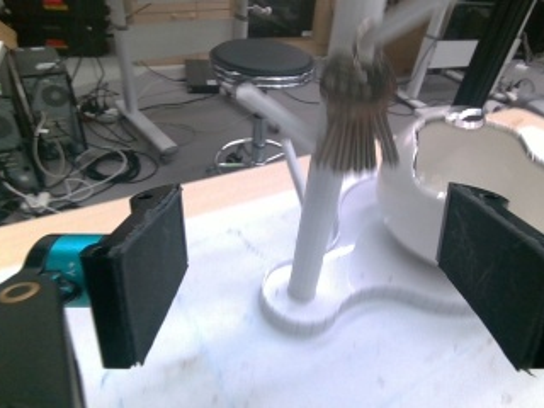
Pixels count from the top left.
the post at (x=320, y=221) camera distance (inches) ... 8.5
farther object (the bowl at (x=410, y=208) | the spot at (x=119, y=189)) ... spot at (x=119, y=189)
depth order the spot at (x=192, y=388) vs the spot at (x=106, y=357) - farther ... spot at (x=192, y=388)
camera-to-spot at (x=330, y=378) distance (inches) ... 9.1
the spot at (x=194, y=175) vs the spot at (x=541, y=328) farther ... spot at (x=194, y=175)
